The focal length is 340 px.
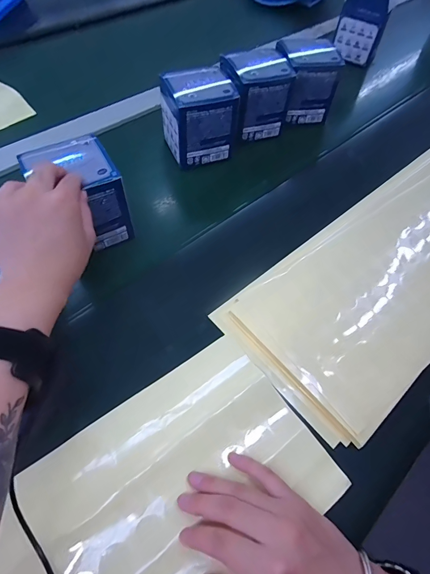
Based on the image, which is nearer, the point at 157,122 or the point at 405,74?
the point at 157,122

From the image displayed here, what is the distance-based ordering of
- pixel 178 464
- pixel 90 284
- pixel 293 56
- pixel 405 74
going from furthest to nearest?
pixel 405 74
pixel 293 56
pixel 90 284
pixel 178 464

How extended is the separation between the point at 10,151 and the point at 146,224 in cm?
21.3

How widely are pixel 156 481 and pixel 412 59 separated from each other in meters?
1.143

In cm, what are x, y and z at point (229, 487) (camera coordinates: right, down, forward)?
(1.1, 15.2, 25.4)

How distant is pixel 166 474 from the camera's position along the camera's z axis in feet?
0.902

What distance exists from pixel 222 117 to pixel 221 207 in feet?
0.577

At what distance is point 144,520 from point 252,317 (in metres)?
0.192

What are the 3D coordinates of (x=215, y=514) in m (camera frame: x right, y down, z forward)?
(0.000, 0.162, 0.239)

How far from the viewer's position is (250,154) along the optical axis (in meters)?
0.535

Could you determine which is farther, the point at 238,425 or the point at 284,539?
the point at 238,425

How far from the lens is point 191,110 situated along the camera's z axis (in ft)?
1.337

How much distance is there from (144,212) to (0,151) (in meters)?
0.214

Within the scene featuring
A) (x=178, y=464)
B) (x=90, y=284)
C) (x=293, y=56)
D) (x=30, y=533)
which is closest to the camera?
(x=30, y=533)

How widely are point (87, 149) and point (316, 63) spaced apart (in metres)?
0.354

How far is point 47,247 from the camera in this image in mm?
255

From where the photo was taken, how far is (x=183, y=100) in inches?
15.91

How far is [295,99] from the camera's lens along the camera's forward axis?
507 millimetres

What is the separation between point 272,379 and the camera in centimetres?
32.0

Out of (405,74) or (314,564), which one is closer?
(314,564)

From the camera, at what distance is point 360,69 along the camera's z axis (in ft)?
2.221

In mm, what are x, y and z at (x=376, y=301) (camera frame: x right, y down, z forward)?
(309, 28, 642)

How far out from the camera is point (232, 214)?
604 millimetres
